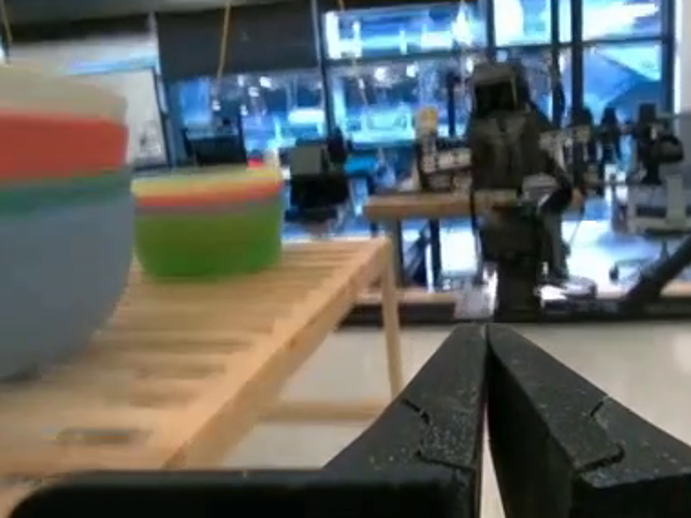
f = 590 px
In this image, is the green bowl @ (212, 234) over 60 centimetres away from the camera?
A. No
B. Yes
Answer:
A
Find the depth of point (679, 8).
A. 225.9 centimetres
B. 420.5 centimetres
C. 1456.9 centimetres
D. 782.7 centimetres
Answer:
B
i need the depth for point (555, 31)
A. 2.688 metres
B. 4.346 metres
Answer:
B
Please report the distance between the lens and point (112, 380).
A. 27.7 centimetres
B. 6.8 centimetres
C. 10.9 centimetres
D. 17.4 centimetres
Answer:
A
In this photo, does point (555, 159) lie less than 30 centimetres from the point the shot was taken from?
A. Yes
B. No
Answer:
B
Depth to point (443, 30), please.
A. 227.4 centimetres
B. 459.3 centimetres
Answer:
B
